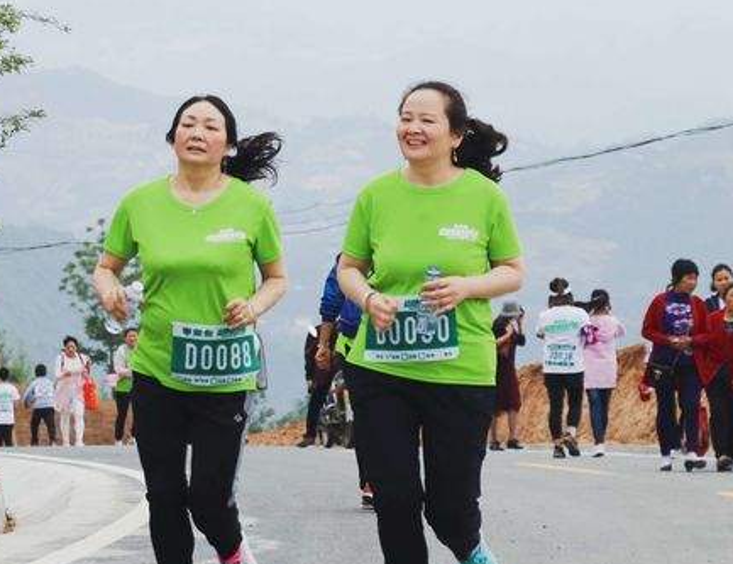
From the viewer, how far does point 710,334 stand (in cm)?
2029

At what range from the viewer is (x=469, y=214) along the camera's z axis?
7864 mm

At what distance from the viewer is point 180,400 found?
26.8 feet

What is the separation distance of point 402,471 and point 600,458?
645 inches

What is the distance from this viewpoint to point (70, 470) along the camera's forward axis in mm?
21239

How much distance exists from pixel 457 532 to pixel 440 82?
1.53 m

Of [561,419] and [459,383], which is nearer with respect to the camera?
[459,383]

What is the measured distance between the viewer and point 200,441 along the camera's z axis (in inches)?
324

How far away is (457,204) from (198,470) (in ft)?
4.43

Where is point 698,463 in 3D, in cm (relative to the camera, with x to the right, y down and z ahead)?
(291, 159, 2074)

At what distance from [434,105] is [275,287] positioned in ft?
3.08

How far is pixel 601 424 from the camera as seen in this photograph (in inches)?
955

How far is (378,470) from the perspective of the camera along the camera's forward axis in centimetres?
786

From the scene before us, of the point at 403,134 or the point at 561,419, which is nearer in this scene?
the point at 403,134

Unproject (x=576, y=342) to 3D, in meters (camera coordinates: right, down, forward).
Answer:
(2.10, 0.61, 23.62)

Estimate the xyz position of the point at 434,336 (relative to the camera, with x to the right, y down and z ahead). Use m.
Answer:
(0.22, 0.18, 7.71)

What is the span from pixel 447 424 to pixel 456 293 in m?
0.48

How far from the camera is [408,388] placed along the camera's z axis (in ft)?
25.7

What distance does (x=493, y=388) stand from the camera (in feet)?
26.4

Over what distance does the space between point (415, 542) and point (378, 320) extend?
0.81 m

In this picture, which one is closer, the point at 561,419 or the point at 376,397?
the point at 376,397
